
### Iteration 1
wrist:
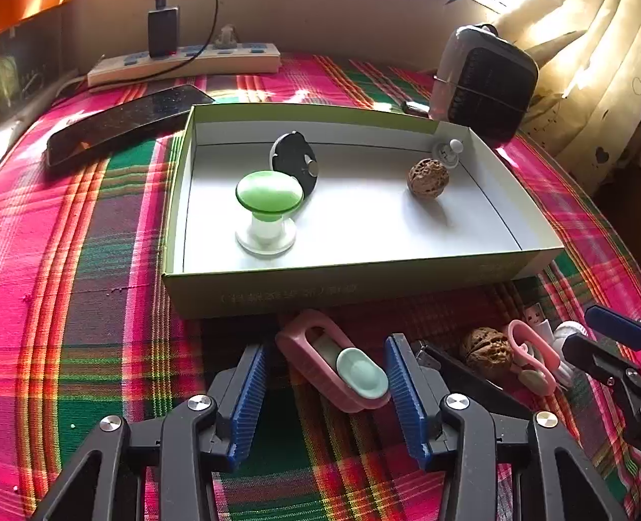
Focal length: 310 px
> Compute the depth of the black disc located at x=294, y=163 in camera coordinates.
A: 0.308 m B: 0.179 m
B

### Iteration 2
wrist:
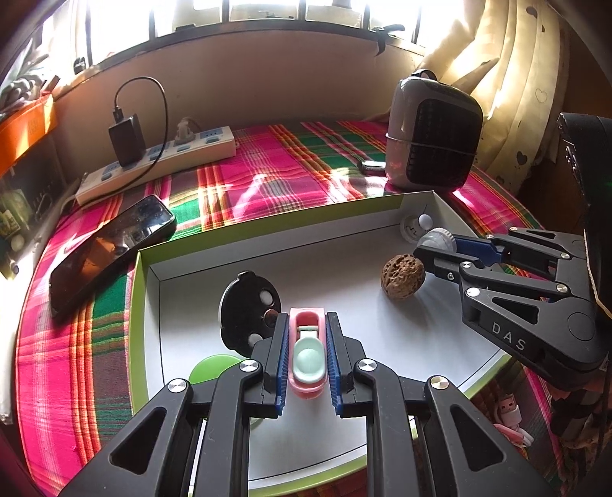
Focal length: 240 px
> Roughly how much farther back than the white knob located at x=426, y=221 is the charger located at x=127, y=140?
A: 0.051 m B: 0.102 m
A
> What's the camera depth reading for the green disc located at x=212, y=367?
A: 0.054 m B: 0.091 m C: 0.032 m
B
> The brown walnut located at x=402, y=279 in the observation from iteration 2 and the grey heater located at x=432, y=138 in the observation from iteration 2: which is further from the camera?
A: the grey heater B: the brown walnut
A
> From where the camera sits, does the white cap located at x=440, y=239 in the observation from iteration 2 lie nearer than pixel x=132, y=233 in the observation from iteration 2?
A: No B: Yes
B
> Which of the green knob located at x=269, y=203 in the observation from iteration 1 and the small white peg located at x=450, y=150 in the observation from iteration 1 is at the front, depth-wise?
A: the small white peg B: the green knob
B
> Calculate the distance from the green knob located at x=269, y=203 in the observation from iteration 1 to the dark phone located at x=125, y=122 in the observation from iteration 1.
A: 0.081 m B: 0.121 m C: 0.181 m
C
